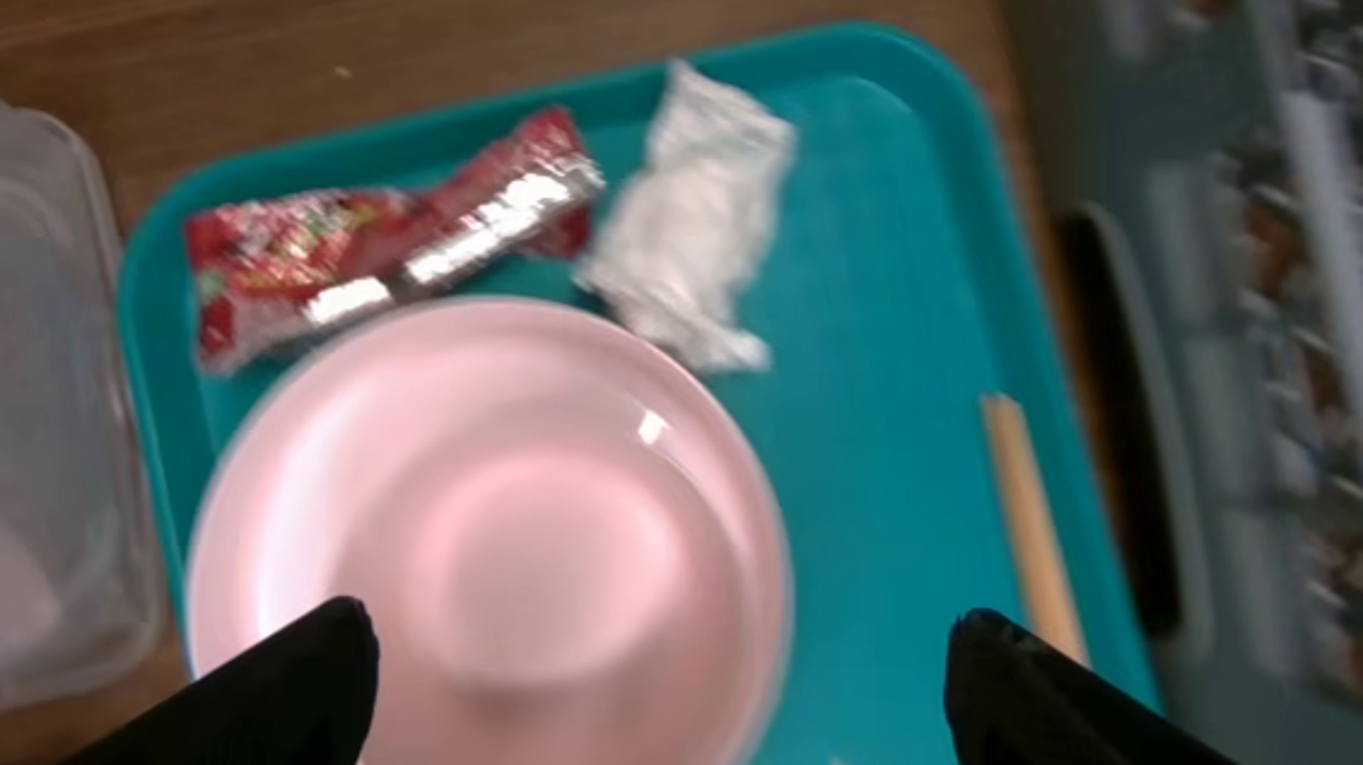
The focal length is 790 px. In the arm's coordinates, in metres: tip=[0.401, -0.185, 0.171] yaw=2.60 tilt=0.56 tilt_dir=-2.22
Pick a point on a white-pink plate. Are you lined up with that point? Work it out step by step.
White-pink plate: at (488, 474)
Going straight down, the gripper lands at: (626, 518)
Gap right in the image ≈ -0.045 m
Gap up in the image ≈ 0.013 m
Image right, in the arm's axes = (cos(yaw), sin(yaw)) = (cos(2.60), sin(2.60)) = (-0.857, 0.516)
Image up, in the arm's axes = (-sin(yaw), cos(yaw)) = (-0.516, -0.857)
Move = gap right · image right + gap up · image up = -0.045 · (-0.857, 0.516) + 0.013 · (-0.516, -0.857) = (0.032, -0.034) m
Goal = tip + move = (0.401, -0.185) + (0.032, -0.034) = (0.433, -0.219) m
Length of the move = √(0.032² + (-0.034)²) = 0.047 m
Lined up (within 0.02 m)? 0.047 ≥ 0.02, so no
